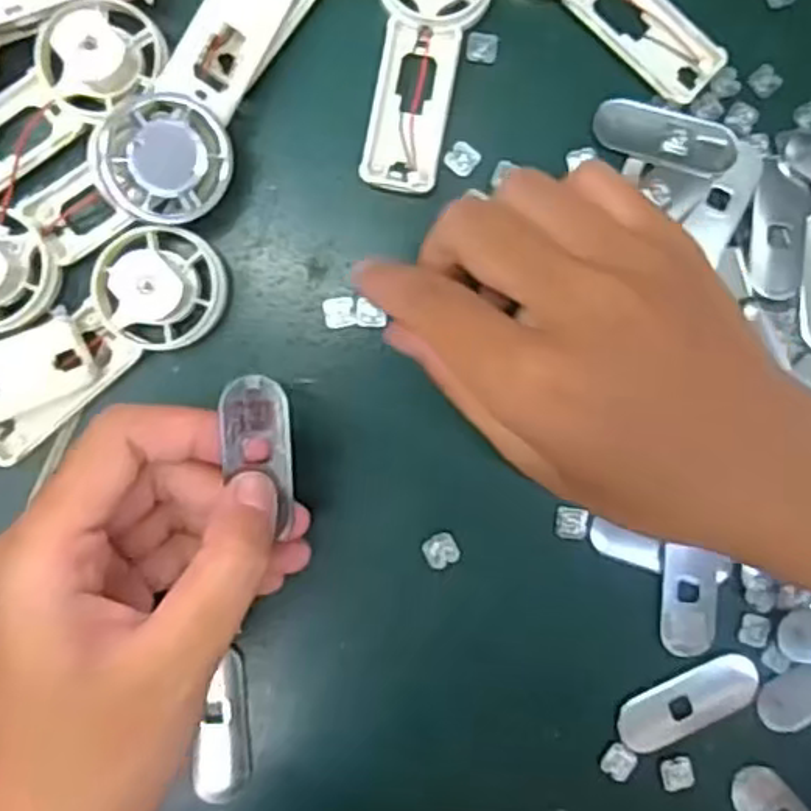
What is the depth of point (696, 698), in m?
0.30
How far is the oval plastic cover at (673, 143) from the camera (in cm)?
30.9
